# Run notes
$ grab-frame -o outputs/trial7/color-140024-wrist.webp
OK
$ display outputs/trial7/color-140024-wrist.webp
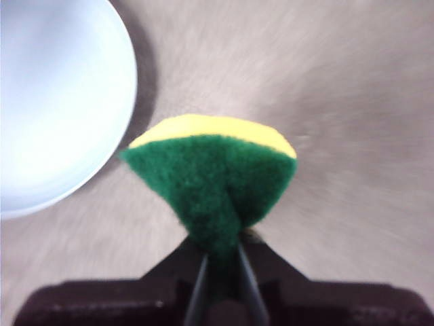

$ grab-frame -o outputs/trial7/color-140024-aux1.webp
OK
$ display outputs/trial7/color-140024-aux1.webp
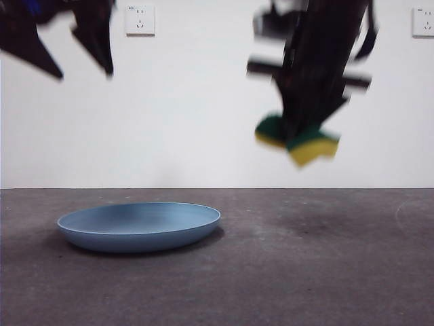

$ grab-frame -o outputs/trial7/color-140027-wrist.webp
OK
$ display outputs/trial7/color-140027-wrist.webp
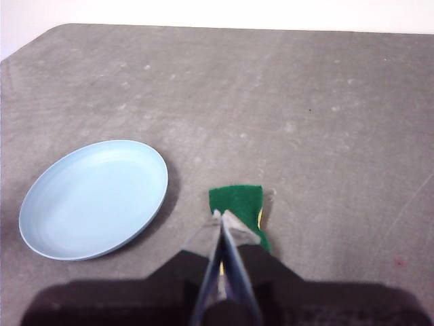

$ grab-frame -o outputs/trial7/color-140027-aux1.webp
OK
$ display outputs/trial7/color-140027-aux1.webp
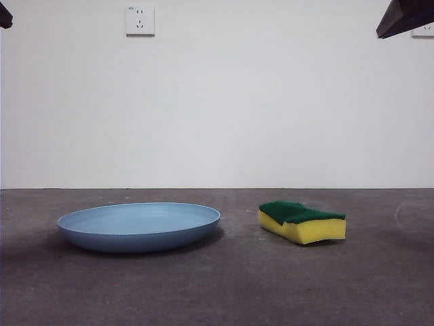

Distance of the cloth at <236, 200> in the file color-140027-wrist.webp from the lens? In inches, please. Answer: 14.4 inches
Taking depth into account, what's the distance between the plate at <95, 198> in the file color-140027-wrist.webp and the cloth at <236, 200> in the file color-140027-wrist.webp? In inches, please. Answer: 8.3 inches
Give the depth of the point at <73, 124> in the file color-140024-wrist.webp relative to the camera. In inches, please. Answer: 9.8 inches
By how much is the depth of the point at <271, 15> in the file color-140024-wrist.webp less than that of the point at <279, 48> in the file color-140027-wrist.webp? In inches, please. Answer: 16.0 inches
